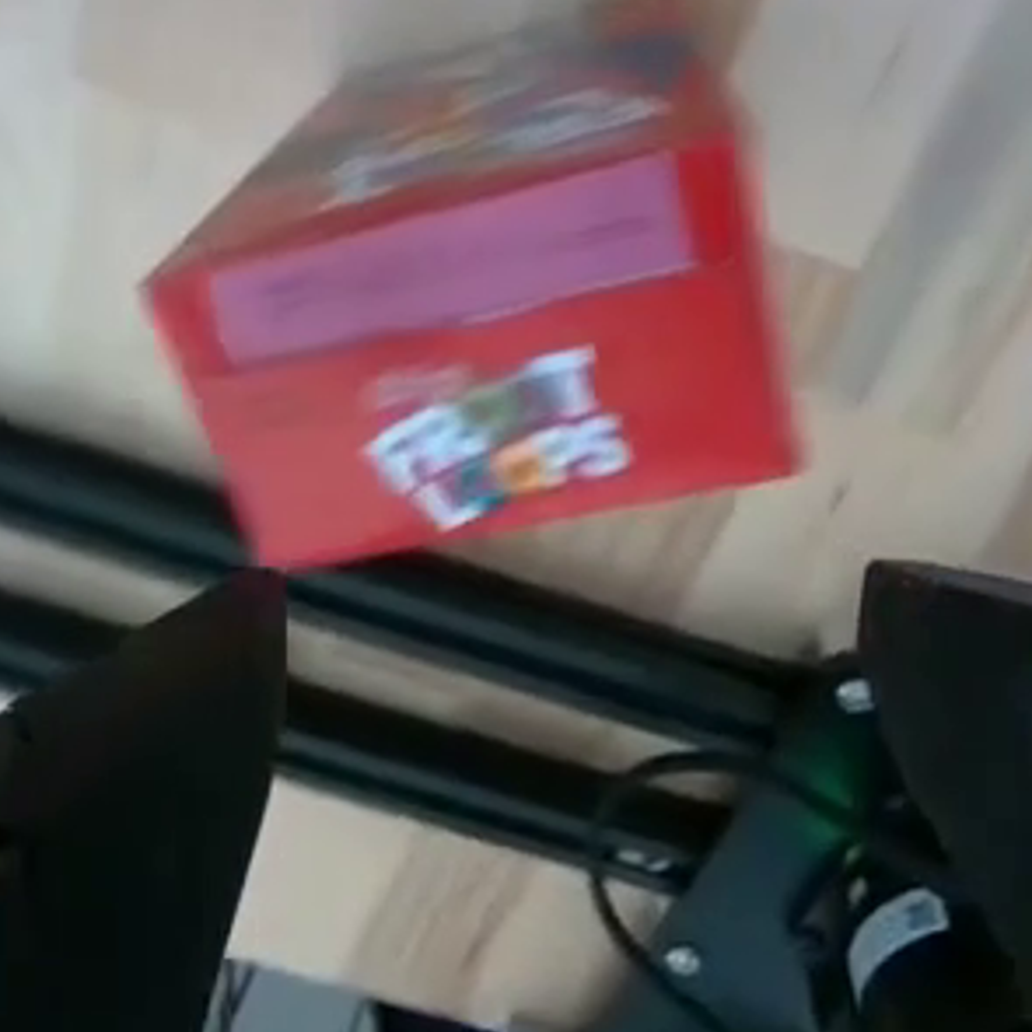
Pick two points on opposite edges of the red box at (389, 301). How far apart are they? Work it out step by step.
Actual size ~ 6.8 cm
Edges: (168, 346), (755, 229)
Apparent size = sqrt((755 - 168)**2 + (346 - 229)**2) = 599 px
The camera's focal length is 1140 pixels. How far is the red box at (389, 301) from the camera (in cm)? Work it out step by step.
Depth = focal length * actual size / apparent size = 1140 * 6.8 / 599 = 12.9 cm
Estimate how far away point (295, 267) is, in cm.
12.7
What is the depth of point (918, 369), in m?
0.252
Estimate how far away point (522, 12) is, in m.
0.225
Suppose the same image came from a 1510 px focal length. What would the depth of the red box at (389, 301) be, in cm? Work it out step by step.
Depth = focal length * actual size / apparent size = 1510 * 6.8 / 599 = 17.1 cm
